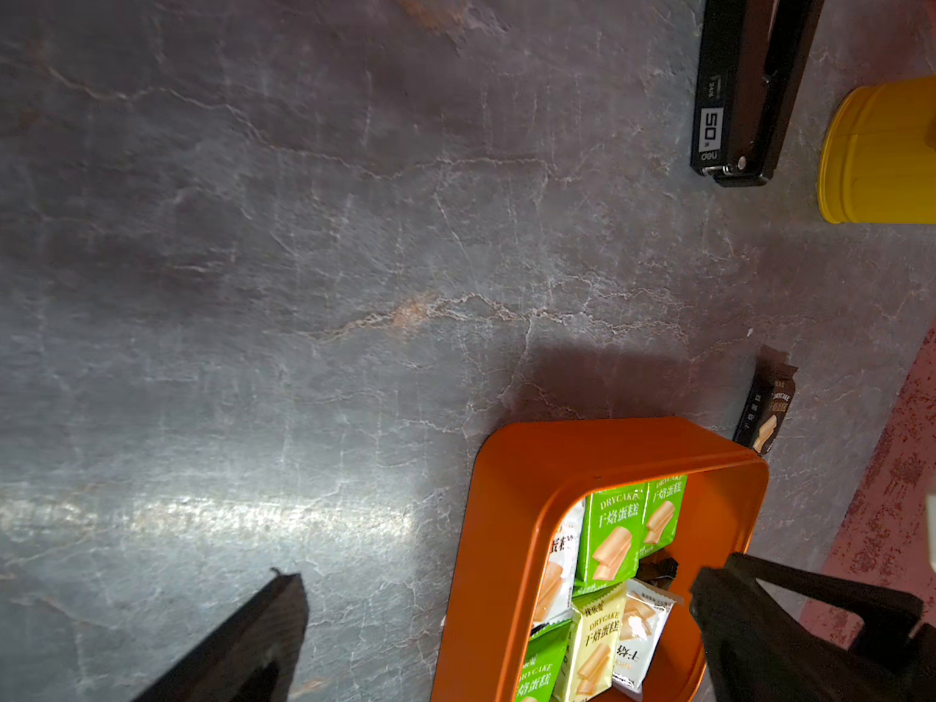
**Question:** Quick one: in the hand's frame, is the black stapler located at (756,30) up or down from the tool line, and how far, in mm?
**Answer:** 131 mm up

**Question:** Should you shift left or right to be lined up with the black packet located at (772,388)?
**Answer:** right

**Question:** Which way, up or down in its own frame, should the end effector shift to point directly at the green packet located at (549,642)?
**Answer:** down

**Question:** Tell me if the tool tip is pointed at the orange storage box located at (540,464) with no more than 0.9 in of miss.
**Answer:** no

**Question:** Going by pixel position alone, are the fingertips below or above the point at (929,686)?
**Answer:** above

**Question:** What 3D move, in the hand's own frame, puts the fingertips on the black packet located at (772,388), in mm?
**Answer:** 218 mm right, then 81 mm down, then 223 mm forward

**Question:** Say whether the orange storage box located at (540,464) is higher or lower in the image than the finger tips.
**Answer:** higher

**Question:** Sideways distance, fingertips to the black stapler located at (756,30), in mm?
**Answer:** 123 mm right

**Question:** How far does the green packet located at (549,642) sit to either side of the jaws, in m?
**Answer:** 0.026 m right

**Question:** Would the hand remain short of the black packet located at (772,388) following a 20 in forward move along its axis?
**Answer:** no

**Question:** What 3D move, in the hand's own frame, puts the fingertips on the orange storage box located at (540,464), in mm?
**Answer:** 17 mm right, then 34 mm down, then 82 mm forward

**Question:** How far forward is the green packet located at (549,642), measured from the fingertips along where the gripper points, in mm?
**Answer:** approximately 77 mm

